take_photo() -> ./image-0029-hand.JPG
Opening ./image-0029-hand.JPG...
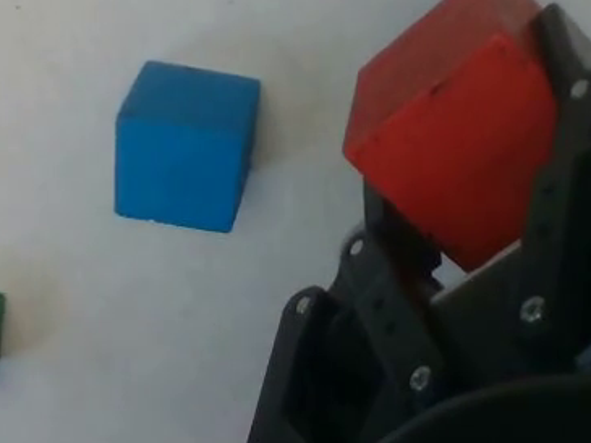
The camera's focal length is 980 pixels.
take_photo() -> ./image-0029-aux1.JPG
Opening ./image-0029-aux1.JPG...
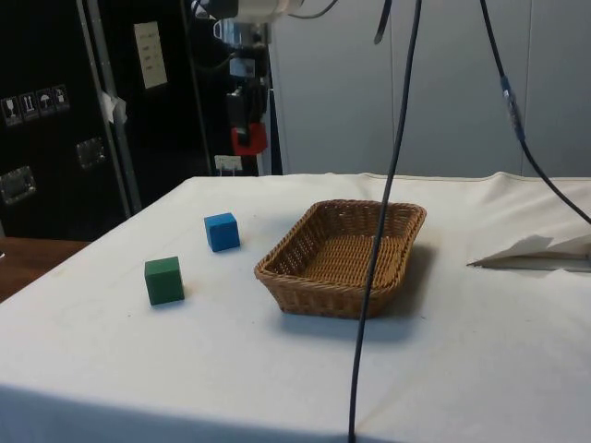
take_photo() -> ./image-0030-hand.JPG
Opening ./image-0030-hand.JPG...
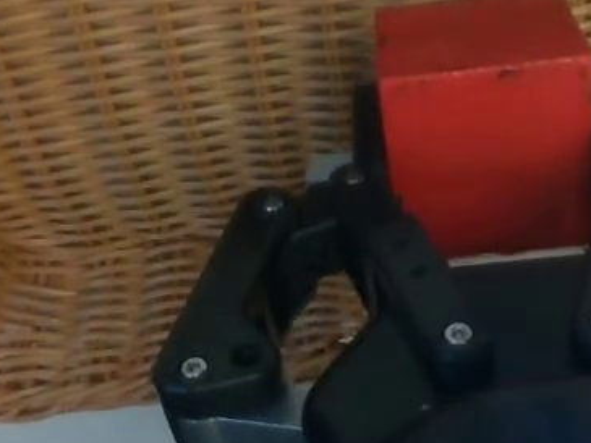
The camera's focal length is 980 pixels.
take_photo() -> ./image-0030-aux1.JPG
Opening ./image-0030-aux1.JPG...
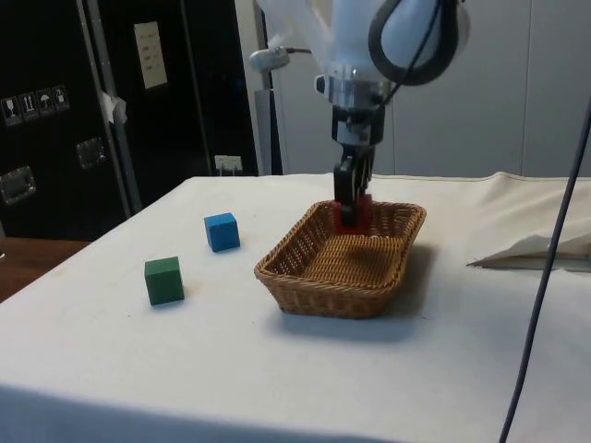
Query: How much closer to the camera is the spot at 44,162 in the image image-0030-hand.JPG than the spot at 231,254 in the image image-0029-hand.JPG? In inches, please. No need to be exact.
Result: 6 inches
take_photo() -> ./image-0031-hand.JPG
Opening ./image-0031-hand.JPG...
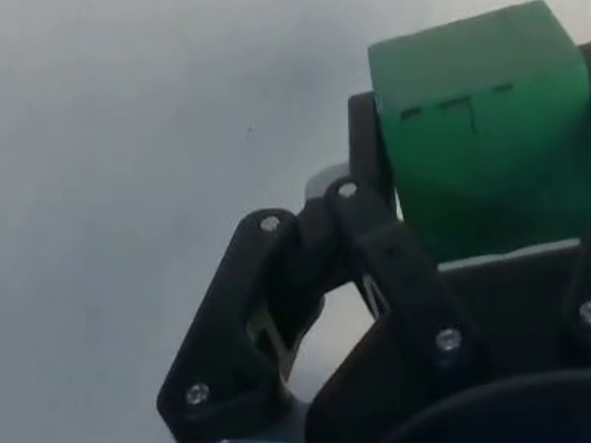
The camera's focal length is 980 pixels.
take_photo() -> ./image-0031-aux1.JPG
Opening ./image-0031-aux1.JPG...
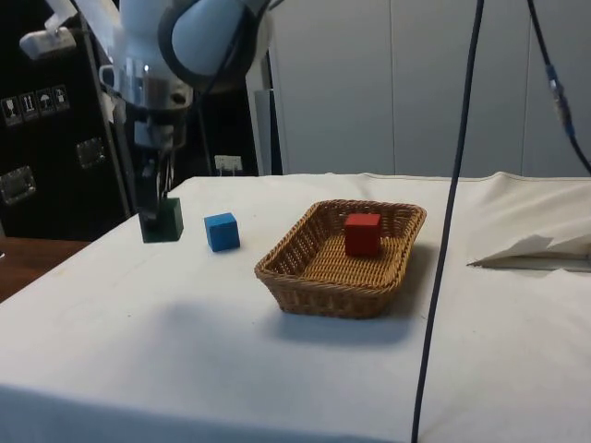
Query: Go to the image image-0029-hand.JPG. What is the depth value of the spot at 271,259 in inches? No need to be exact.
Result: approx. 19 inches
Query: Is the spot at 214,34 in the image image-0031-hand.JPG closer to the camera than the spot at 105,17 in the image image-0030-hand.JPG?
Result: no
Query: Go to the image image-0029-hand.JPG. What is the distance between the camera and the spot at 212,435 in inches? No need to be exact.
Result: approx. 22 inches
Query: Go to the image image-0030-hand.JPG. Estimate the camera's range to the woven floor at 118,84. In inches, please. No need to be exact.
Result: approx. 13 inches
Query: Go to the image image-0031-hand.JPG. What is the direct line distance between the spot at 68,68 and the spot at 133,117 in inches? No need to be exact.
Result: approx. 1 inch
